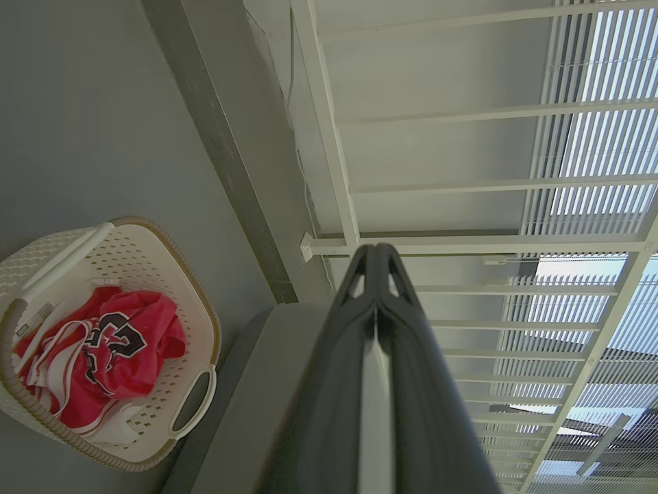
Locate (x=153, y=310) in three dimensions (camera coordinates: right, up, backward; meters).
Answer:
(-0.238, -0.086, -0.481)

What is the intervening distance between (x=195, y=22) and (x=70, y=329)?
0.542m

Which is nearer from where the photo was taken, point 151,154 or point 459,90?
point 151,154

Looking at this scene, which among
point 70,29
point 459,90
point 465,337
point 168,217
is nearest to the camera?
point 70,29

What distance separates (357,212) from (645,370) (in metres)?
1.380

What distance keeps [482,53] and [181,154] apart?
784 millimetres

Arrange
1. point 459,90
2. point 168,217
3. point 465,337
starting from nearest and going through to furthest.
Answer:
point 168,217, point 459,90, point 465,337

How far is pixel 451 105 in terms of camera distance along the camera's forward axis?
938mm

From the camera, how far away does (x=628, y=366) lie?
1258mm

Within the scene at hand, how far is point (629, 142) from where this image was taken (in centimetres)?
72.8

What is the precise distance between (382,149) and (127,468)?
97.9 cm

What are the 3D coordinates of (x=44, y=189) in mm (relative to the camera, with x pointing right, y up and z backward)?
(-368, 74, -456)

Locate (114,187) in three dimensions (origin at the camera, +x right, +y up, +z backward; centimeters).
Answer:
(-33.6, 9.4, -55.1)

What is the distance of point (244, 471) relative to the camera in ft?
1.805

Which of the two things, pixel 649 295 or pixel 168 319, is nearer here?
pixel 168 319

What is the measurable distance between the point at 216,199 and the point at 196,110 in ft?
0.636

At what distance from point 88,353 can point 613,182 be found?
3.576 feet

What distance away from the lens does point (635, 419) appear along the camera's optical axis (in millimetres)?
1445

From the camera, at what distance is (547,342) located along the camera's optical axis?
1.204 meters

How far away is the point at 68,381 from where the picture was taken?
419mm

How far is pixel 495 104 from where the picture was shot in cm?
90.5

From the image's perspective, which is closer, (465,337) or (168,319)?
(168,319)

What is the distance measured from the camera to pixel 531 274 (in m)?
1.063
